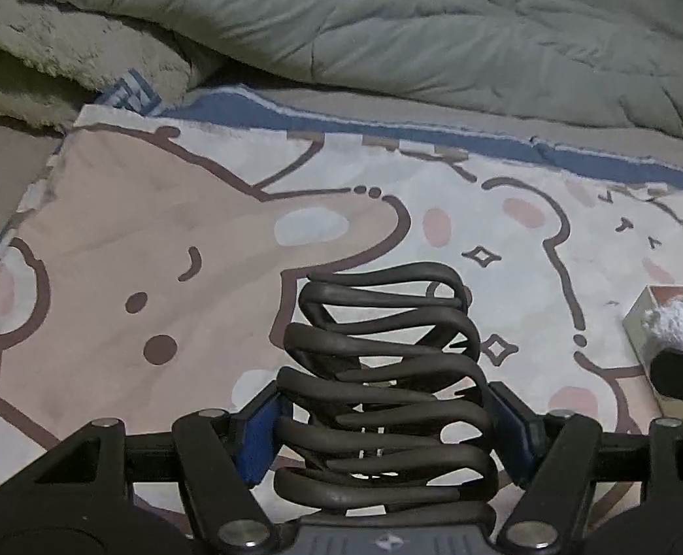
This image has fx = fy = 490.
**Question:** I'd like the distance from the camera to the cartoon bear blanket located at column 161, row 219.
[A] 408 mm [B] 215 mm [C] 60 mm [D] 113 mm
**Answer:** A

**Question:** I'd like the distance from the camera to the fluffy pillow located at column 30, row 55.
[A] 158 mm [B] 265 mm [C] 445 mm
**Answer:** C

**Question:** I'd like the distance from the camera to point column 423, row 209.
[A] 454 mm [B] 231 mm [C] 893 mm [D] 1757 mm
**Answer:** A

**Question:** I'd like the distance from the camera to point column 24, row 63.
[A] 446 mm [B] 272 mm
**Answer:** A

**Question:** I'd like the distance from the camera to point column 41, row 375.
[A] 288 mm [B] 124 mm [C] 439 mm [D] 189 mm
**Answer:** A

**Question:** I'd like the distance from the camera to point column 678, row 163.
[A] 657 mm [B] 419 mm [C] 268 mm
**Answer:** A

